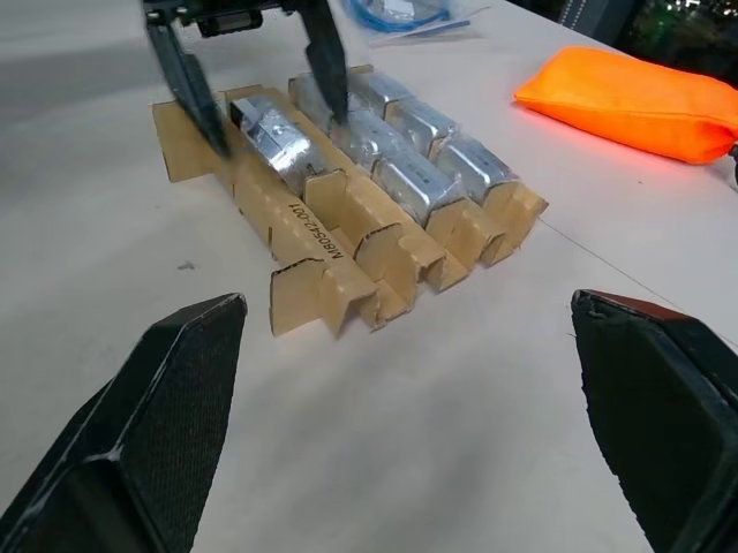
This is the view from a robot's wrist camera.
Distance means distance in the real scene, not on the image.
Question: Distance, the point at (142, 407) to the point at (674, 136)?
Answer: Around 443 mm

Question: Distance, the point at (162, 339) to the point at (507, 206)?
Answer: Around 230 mm

Question: Distance, the point at (160, 346) to the point at (266, 202)?
Answer: Around 177 mm

Question: Which object lies further away from the lens, the point at (674, 136) or the point at (266, 202)?
Answer: The point at (674, 136)

Question: Which one is closer up, the point at (507, 206) or the point at (142, 407)?
Answer: The point at (142, 407)

Question: So how far away from us is the point at (162, 339) in this picture?
Answer: Around 71 mm

